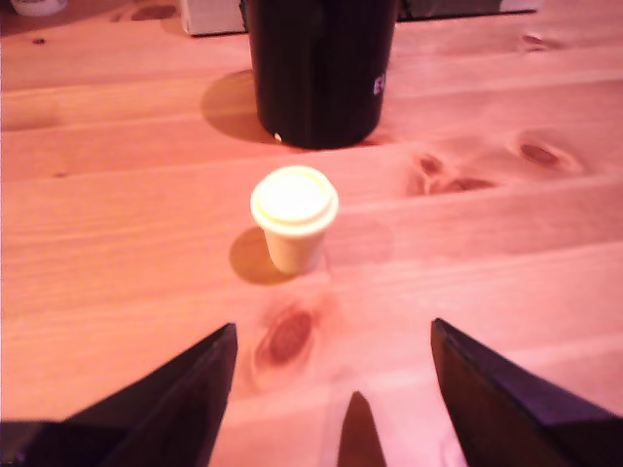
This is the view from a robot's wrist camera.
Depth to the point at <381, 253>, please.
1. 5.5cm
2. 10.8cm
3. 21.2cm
3. 21.2cm
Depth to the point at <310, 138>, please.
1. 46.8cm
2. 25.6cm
2. 25.6cm
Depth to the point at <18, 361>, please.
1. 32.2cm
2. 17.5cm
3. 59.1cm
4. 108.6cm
2. 17.5cm
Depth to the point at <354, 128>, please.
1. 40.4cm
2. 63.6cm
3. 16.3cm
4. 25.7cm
4. 25.7cm
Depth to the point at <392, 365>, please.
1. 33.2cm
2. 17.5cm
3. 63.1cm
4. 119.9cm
2. 17.5cm
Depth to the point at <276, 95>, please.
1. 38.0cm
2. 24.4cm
2. 24.4cm
